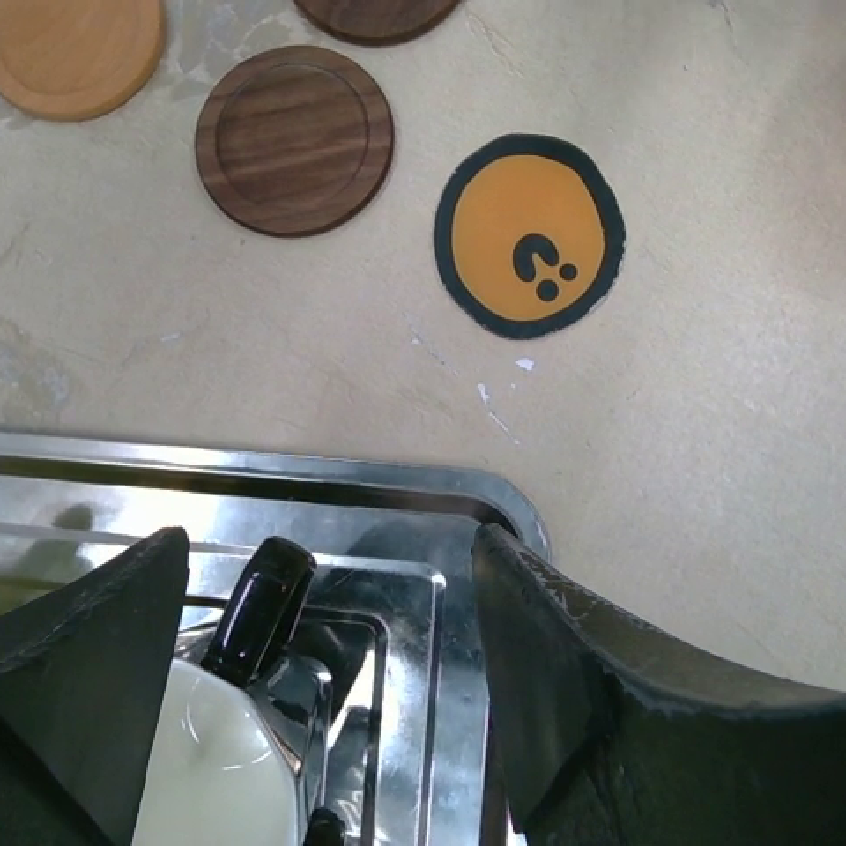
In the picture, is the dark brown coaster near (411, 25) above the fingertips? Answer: yep
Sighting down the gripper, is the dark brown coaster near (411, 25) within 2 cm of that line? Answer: nope
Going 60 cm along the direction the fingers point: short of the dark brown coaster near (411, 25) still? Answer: nope
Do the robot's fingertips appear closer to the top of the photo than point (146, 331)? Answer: nope
